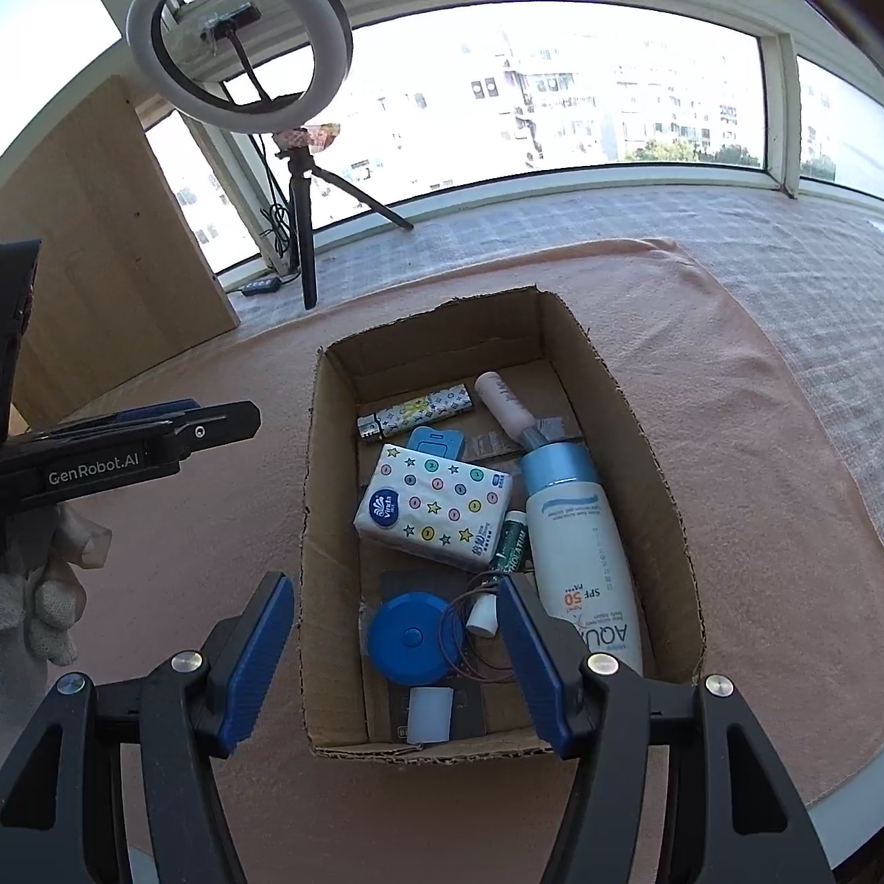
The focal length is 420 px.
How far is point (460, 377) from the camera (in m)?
0.310
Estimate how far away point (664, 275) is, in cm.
31.4
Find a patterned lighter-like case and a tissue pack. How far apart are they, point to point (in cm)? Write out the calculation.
Patterned lighter-like case: at (415, 417), depth ≈ 28.6 cm
Tissue pack: at (432, 513), depth ≈ 21.7 cm
Gap in the image plane ≈ 5.9 cm
Depth gap = 28.6 − 21.7 = 6.9 cm
Total distance = √(gap in the image plane² + depth gap²) = √(5.9² + 6.9²) = 9.1 cm
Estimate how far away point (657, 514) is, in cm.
16.6
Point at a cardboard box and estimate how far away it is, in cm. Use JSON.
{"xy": [638, 489], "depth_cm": 18.2}
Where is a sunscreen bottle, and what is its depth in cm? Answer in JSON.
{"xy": [579, 551], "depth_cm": 18.3}
